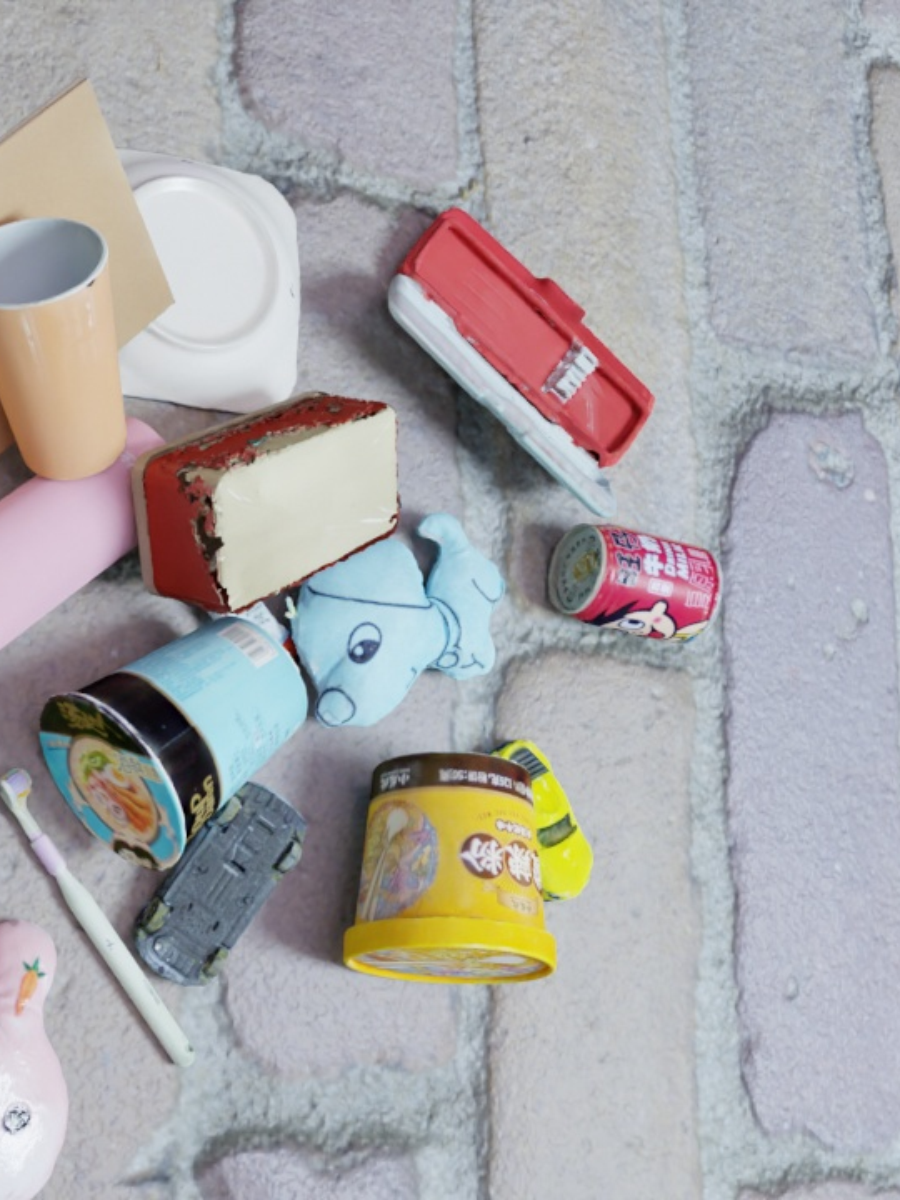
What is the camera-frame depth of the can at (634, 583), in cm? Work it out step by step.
Edge pixels: (549, 561), (719, 604)
True span across the view ≈ 11.4 cm
Apparent span = √((719 - 549)² + (604 - 561)²) = 175 px
Focal length ≈ 1530 px
Distance = focal length × true span / apparent span = 1530 × 11.4 / 175 = 99.7 cm
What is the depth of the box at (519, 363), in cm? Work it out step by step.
Edge pixels: (417, 239), (627, 451)
True span across the view ≈ 19.4 cm
Apparent span = √((627 - 417)² + (451 - 239)²) = 298 px
Distance = focal length × true span / apparent span = 1530 × 19.4 / 298 = 99.6 cm
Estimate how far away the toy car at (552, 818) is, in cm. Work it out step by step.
Edge pixels: (517, 740), (574, 898)
True span across the view ≈ 10.5 cm
Apparent span = √((574 - 517)² + (898 - 740)²) = 168 px
Distance = focal length × true span / apparent span = 1530 × 10.5 / 168 = 95.6 cm
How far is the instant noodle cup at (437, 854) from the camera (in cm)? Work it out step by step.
Edge pixels: (448, 752), (448, 982)
True span across the view ≈ 13.2 cm
Apparent span = 982 - 752 = 230 px
Distance = focal length × true span / apparent span = 1530 × 13.2 / 230 = 87.8 cm
